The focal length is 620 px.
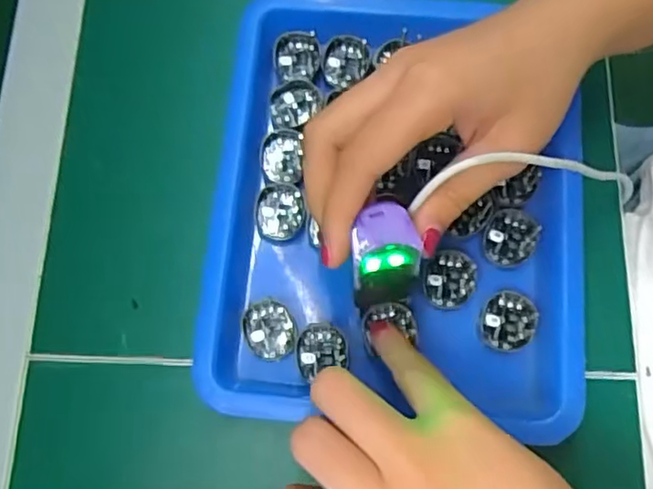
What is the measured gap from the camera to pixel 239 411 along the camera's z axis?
27.4 cm

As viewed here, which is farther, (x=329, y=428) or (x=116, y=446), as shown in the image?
(x=116, y=446)

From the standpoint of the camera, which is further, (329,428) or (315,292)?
(315,292)

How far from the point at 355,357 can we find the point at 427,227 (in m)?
0.083

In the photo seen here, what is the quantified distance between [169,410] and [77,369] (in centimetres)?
5.0

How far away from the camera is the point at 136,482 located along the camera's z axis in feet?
0.966

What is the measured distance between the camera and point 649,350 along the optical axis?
32.6 cm

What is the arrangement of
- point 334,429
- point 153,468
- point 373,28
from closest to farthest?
1. point 334,429
2. point 153,468
3. point 373,28

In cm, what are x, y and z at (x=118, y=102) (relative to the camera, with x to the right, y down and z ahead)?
(-11.8, -8.0, 34.9)

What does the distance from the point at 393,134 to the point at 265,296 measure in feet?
0.372

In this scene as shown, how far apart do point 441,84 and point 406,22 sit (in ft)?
0.407

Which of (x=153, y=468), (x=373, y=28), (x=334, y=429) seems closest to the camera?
(x=334, y=429)

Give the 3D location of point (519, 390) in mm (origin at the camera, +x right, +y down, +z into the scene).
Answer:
(90, 68, 289)

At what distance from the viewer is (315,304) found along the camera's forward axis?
30.1cm

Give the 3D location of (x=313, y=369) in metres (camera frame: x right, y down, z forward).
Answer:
(-0.006, 0.059, 0.291)

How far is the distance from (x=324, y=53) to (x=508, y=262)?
14.7 centimetres

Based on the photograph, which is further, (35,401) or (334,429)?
(35,401)

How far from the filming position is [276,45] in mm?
332

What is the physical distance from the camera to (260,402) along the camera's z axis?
0.276 metres

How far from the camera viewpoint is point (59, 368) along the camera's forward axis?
0.304m

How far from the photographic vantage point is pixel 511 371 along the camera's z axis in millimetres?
295

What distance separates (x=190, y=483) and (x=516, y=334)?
0.170 m

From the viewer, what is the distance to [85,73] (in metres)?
0.349
